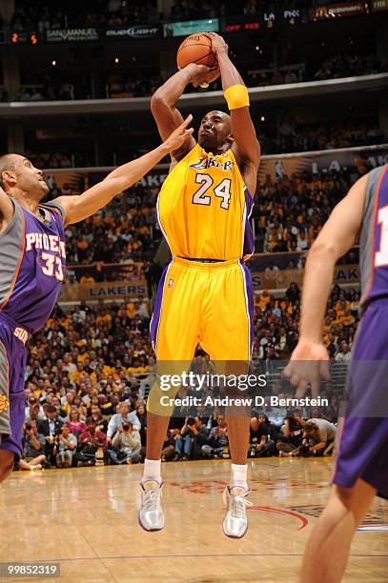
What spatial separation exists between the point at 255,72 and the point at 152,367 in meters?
14.9

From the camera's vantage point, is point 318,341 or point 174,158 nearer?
point 318,341

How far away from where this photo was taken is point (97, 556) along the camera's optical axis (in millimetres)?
5285

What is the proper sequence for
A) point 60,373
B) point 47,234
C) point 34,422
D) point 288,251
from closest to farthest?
point 47,234 → point 34,422 → point 60,373 → point 288,251

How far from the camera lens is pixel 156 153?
5.30 m

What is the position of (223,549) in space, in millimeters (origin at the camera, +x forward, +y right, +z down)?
(5465, 210, 1829)

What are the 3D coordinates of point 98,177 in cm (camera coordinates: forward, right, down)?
(2759, -341, -408)

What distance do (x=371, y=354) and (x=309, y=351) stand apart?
21 cm

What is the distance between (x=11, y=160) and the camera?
488cm

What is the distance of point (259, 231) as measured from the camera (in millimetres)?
24703

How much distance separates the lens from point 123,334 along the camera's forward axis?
68.6ft

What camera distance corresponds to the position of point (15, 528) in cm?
686

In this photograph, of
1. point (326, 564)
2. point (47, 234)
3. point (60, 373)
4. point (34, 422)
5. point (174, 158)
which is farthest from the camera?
point (60, 373)

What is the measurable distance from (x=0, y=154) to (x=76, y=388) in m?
15.8

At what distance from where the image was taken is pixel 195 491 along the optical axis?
9.45m

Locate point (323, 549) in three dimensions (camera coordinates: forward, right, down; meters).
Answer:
(2.61, 0.44, 0.87)

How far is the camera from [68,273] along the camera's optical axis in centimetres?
2344

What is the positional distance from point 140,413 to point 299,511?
7.41 metres

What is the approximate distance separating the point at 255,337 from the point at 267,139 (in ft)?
37.5

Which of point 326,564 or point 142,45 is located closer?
point 326,564

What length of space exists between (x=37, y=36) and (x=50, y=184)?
526cm

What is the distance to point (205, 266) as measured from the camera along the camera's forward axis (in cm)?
542

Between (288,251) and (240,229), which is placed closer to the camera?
(240,229)
